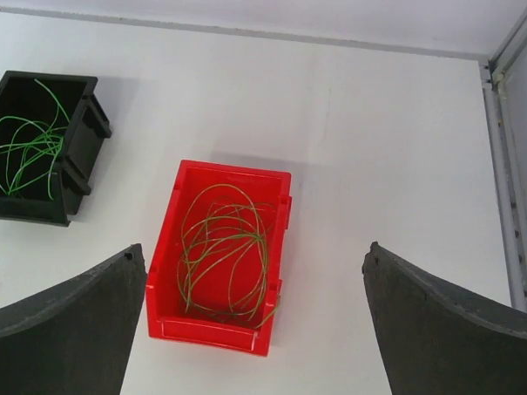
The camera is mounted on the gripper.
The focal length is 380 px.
Find the left/right offset of the black bin at (47, 200) relative to the tips of the gripper. A rough figure will do. Tell me briefly.
233 millimetres to the left, approximately.
Along the approach vector, what's the offset from the TCP to the red plastic bin at (178, 324)? A rough figure will do. Tell me briefly.
58 millimetres.
Based on this wrist cam shot, is the red plastic bin at (178, 324) left of where the TCP is now? Yes or no?
Yes.
Approach-axis distance from fingertips to the black bin at (47, 200), please. A rough figure will do. Tell me briefly.
187 millimetres more.
